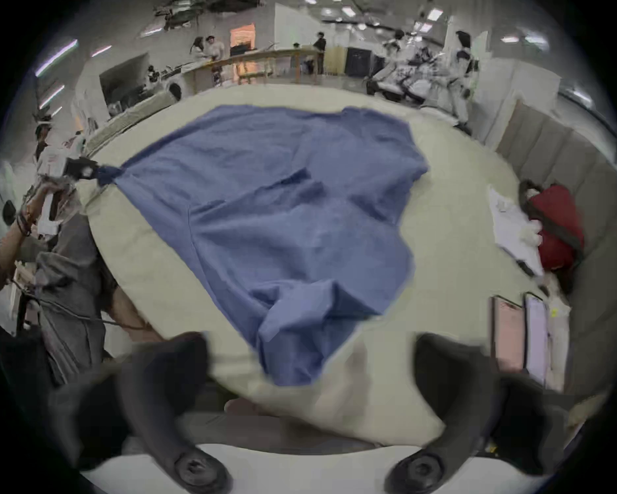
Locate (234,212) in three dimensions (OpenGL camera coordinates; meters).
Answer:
(-0.087, 0.041, -0.205)

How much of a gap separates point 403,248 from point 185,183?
1.025 feet

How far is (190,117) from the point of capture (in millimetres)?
484

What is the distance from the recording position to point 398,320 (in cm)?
14.7

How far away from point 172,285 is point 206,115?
594mm

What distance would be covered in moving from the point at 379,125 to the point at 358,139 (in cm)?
9.6

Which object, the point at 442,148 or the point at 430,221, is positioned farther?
the point at 442,148

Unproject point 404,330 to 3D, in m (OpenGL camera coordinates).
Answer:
(0.086, -0.074, -0.142)

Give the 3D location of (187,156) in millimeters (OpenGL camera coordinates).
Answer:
(-235, 175, -284)

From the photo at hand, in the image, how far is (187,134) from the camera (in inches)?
14.06

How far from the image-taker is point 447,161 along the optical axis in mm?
322

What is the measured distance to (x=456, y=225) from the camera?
0.213m

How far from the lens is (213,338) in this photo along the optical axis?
0.133 meters

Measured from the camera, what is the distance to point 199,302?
149mm

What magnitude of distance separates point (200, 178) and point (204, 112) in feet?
1.676

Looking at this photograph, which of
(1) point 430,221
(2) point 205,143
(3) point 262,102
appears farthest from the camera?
(3) point 262,102

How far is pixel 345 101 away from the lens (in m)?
0.555

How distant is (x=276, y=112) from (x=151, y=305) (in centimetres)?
51.0

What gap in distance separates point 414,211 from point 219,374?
28.0cm

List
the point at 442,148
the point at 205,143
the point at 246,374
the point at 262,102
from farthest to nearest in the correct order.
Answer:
the point at 262,102 → the point at 442,148 → the point at 205,143 → the point at 246,374

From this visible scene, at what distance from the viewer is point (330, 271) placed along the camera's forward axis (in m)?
0.169

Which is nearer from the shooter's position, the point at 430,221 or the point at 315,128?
the point at 430,221

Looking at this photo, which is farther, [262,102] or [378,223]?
[262,102]
